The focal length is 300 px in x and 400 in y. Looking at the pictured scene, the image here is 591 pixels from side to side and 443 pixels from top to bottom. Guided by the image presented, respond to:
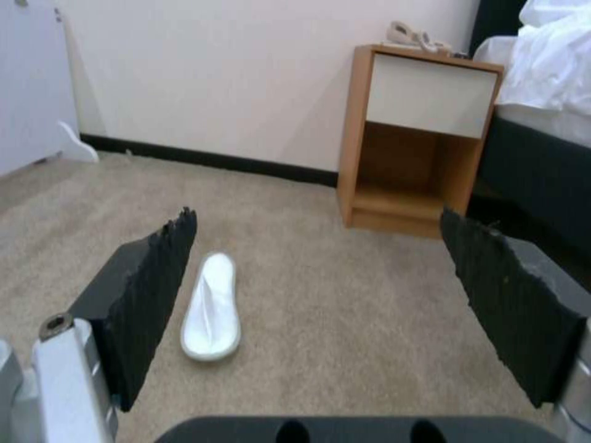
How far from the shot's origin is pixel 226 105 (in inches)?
48.39

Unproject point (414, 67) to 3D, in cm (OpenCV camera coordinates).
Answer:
(33.5, -32.9, 86.4)

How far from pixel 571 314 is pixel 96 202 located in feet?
3.66

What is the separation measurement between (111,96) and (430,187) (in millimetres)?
1341

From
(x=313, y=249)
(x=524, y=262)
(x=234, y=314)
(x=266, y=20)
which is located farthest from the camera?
(x=266, y=20)

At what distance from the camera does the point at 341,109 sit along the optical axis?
122.4cm

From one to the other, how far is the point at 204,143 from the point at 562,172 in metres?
1.19

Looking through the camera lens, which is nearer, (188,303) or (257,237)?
(188,303)

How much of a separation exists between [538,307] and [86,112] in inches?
61.17

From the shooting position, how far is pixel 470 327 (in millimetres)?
710

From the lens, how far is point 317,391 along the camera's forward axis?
1.735ft

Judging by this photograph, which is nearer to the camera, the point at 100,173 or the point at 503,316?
the point at 503,316

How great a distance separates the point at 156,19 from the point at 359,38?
0.77 m

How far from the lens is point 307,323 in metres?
0.66

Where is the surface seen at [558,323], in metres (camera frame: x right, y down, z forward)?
(0.066, 0.020, 0.075)

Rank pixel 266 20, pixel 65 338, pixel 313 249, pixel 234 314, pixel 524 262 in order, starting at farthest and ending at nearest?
pixel 266 20 → pixel 313 249 → pixel 234 314 → pixel 524 262 → pixel 65 338

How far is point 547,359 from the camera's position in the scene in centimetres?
7.9

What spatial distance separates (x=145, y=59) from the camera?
1178 mm

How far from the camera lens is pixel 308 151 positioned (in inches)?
50.60

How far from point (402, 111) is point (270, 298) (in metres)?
0.58

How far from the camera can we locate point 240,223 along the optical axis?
3.147ft

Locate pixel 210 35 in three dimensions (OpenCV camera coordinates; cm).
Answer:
(-33.0, -52.9, 114.3)
